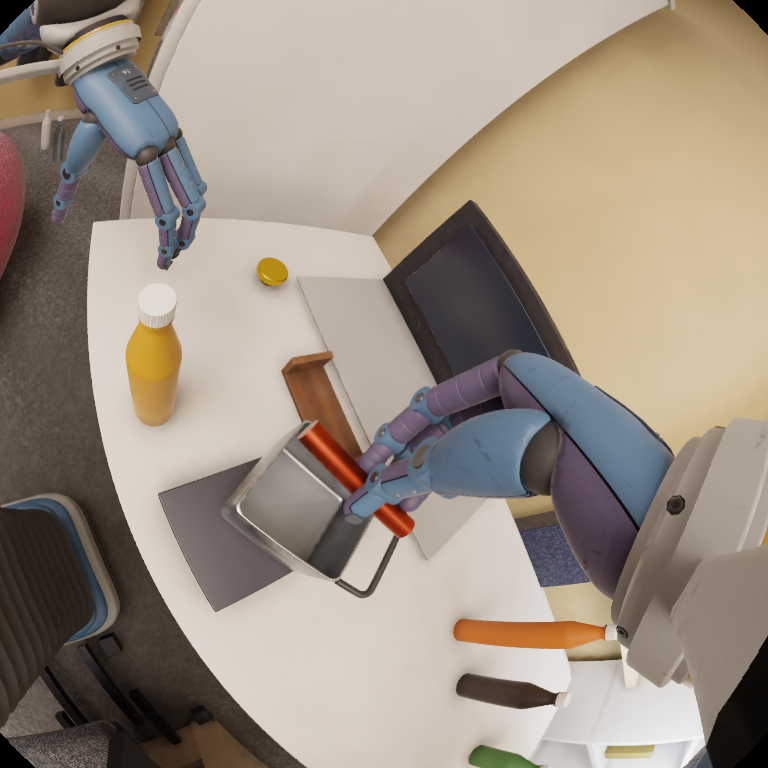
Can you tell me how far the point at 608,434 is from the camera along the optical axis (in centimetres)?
6.2

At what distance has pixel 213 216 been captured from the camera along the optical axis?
0.613 m

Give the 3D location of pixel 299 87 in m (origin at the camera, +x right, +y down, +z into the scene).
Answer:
(-0.162, -0.569, 0.392)

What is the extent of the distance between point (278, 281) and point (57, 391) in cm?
100.3

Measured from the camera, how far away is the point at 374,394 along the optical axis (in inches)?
21.94

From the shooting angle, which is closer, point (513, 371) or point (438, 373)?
point (513, 371)

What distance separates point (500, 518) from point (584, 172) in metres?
0.975

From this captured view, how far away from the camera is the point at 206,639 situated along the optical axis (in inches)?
9.34

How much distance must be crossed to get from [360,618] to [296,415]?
0.324m

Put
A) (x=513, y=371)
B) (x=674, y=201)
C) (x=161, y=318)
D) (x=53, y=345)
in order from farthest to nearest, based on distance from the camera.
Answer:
(x=53, y=345) > (x=674, y=201) > (x=161, y=318) > (x=513, y=371)

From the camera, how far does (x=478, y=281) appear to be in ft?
1.832

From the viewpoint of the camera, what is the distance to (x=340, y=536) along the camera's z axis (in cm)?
31.4

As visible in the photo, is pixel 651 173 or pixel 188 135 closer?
pixel 188 135

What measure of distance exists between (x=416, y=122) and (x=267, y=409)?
2.462 ft

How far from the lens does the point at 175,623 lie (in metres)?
0.644

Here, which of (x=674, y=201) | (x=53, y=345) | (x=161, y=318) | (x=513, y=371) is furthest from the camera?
(x=53, y=345)

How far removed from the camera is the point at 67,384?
0.703 m

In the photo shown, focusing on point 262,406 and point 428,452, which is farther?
point 262,406

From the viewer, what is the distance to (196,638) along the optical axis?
23.1 cm

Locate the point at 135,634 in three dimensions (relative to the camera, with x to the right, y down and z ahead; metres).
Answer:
(-0.793, 0.799, 0.533)

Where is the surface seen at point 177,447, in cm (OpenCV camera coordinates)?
(-25.6, 7.9, 32.4)

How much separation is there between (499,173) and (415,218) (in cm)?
36.0

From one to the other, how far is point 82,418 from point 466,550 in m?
1.232
